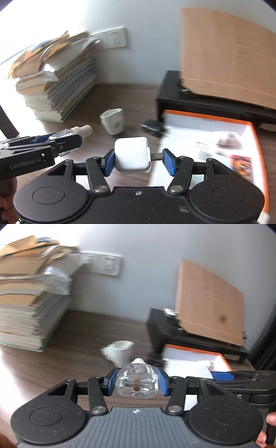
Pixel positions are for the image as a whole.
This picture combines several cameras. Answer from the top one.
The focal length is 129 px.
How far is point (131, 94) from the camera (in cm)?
46.3
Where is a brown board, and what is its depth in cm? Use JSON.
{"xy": [227, 56], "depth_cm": 24.1}
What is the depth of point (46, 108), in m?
0.35
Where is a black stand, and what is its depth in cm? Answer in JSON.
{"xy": [207, 103], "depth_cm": 25.8}
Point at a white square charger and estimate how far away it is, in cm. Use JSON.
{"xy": [132, 157], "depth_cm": 12.4}
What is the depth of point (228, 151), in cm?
23.5
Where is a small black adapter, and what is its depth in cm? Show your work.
Location: (152, 128)
Edge pixels: (143, 123), (166, 132)
Size in the image = √((166 - 143)² + (132 - 123)²) = 25 px
True size ≈ 6.1 cm
Depth = focal length × true size / size in the image = 129 × 6.1 / 25 = 31.5 cm
